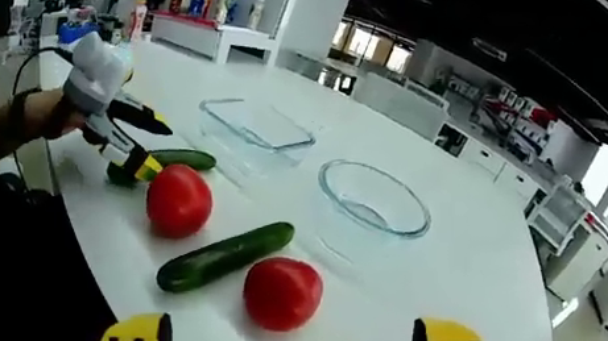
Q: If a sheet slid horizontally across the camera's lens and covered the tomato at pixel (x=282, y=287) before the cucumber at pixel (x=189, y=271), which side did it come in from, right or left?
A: right
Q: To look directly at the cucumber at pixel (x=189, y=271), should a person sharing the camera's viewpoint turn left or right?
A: left
